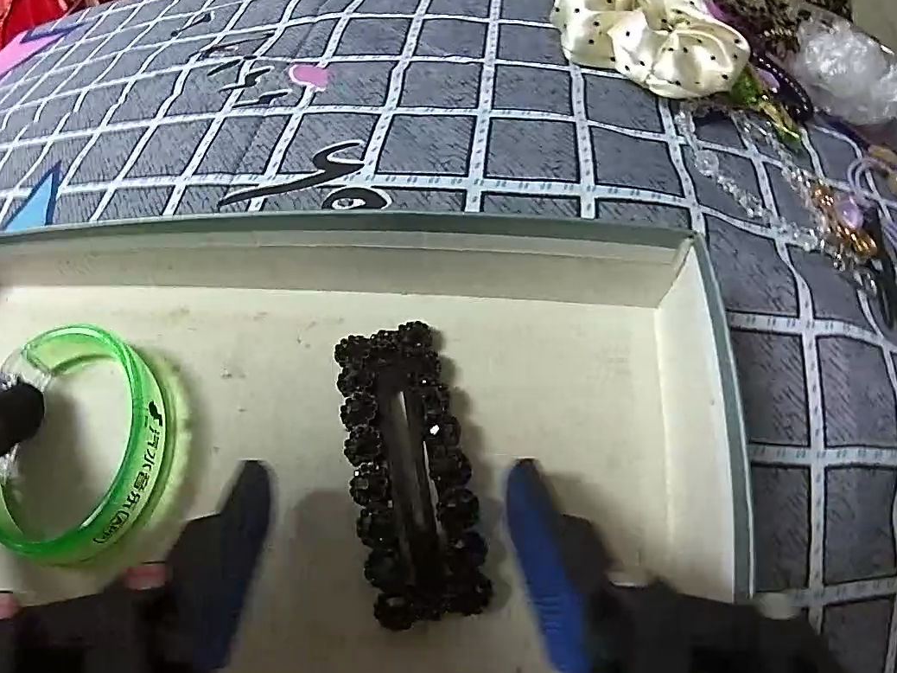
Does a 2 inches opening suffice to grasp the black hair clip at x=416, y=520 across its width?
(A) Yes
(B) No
A

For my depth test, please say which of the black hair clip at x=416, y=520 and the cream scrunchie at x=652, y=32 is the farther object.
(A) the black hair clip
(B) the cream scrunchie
B

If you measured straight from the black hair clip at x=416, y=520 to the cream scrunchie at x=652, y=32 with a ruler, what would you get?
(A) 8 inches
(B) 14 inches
A

